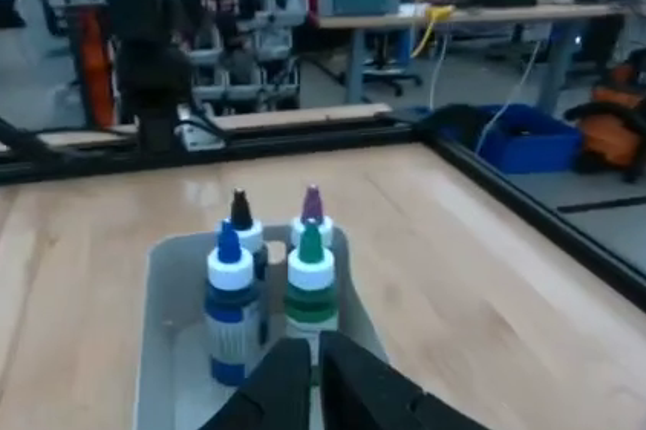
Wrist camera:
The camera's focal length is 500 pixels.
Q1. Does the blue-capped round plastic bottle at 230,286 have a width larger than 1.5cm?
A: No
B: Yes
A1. B: Yes

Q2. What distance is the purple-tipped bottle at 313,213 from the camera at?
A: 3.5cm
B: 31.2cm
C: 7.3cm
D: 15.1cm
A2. B: 31.2cm

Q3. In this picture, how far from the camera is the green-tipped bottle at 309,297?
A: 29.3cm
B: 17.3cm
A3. A: 29.3cm

